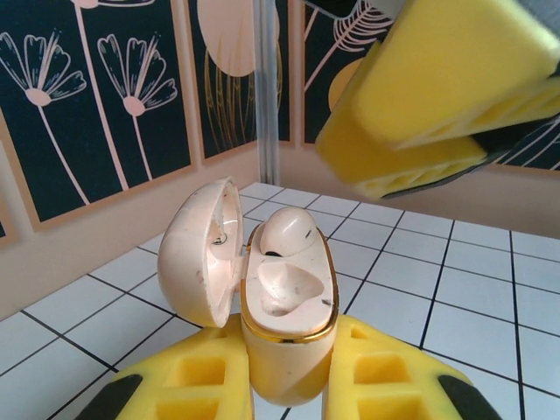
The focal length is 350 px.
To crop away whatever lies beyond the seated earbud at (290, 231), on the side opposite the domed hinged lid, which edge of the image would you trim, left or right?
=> Right
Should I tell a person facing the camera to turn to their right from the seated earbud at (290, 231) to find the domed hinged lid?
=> Yes
